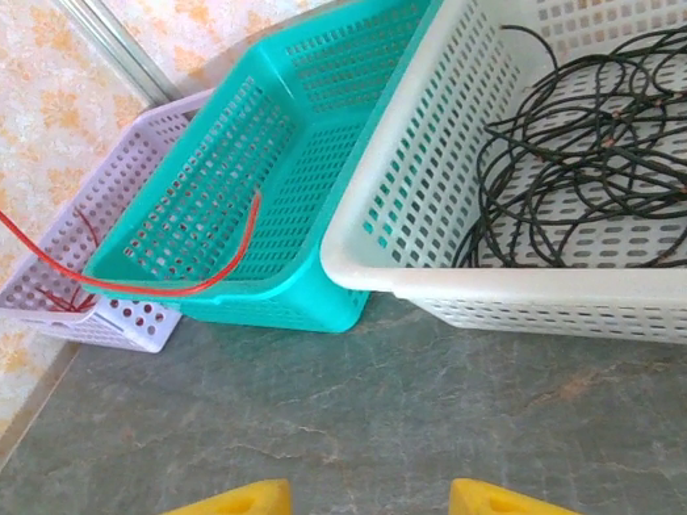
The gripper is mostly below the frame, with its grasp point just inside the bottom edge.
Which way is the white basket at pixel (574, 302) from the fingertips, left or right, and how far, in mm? 81 mm to the right
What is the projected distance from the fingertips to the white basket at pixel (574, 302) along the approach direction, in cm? 11.5 cm
